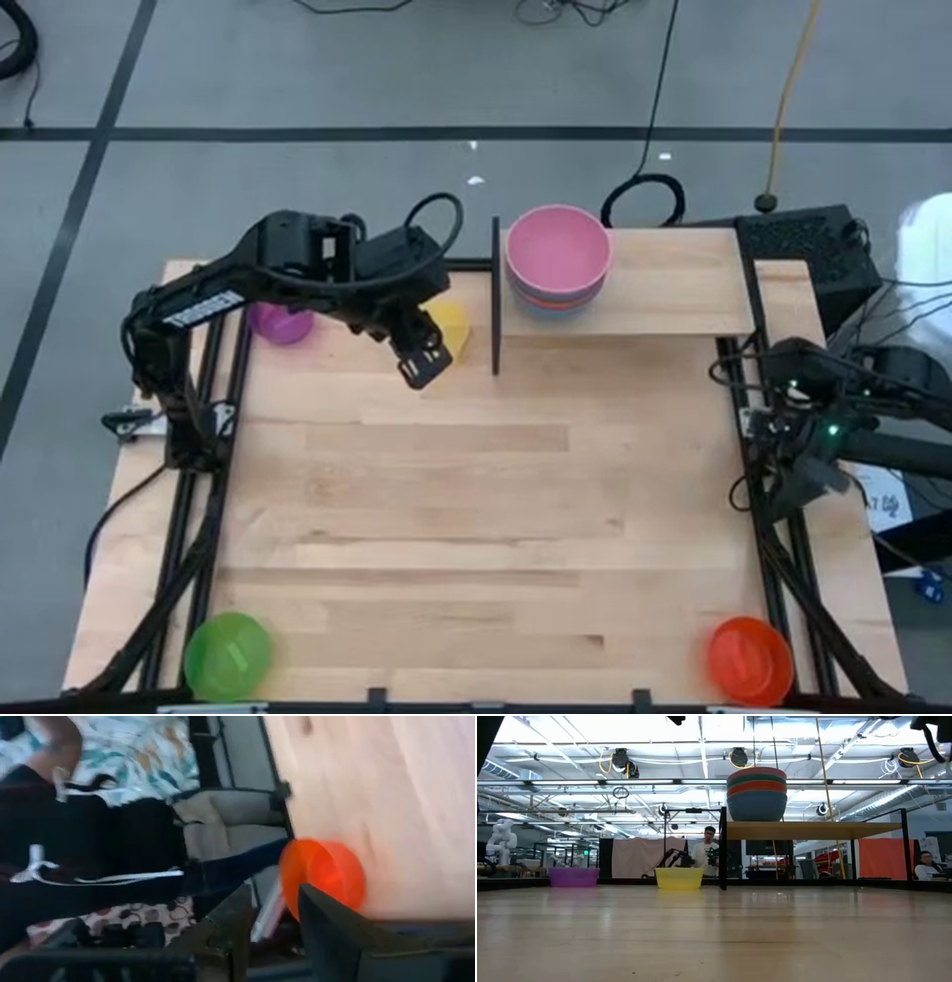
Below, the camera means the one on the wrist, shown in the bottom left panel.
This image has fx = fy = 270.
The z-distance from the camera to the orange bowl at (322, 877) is 35.2 cm.
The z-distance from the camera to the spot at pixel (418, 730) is 23.6 cm.
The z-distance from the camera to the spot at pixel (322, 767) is 35.1 cm.
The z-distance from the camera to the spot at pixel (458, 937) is 21.4 cm.
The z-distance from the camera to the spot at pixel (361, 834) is 31.0 cm.
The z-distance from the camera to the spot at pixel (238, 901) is 8.6 cm.
